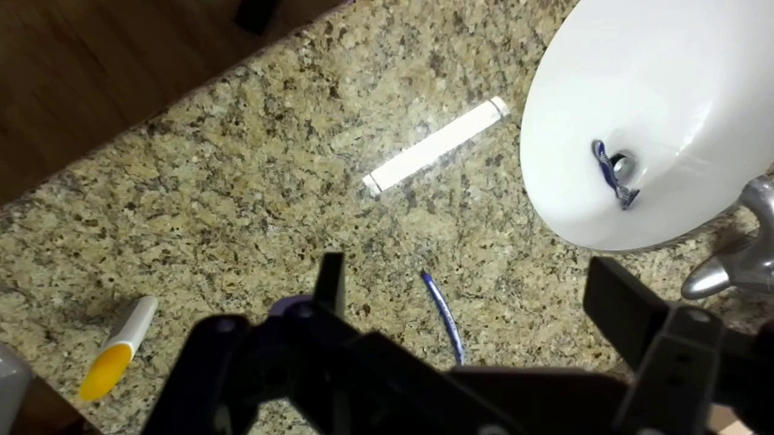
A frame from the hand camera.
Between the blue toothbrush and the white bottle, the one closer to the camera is the white bottle.
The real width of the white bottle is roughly 2.5 cm.
